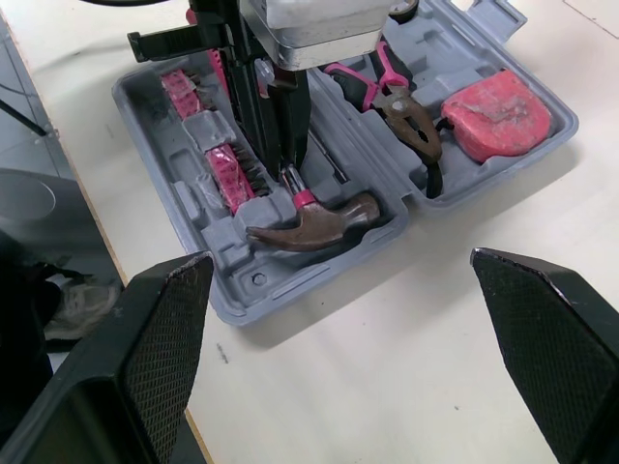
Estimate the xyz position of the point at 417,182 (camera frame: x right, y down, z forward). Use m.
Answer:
(0.064, -0.031, 0.225)

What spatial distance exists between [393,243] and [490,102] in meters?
0.106

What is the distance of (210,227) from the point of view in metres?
0.218

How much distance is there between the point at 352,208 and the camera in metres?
0.210

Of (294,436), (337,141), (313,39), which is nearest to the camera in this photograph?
(313,39)

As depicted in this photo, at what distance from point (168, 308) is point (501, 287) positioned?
75 mm

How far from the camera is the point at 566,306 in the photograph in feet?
0.218

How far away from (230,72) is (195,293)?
13.6 cm

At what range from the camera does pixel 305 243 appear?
0.650 feet

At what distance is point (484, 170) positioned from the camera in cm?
21.9

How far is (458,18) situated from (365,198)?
0.534ft

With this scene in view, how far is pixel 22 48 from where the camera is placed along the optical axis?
1.167ft

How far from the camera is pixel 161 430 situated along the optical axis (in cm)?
6.6

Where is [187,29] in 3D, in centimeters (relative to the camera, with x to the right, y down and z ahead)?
(-5.6, -9.5, 17.4)

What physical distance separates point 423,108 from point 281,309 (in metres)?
0.152

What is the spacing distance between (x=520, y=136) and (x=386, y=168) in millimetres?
81

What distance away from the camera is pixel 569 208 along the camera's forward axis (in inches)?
8.66

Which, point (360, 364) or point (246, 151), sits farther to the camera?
point (246, 151)

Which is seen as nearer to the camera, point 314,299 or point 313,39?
point 313,39

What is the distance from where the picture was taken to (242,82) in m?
0.182

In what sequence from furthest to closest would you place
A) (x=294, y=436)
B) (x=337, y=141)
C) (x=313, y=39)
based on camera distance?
(x=337, y=141) > (x=294, y=436) > (x=313, y=39)

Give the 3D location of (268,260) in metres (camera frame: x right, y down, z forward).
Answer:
(-0.023, 0.015, 0.216)
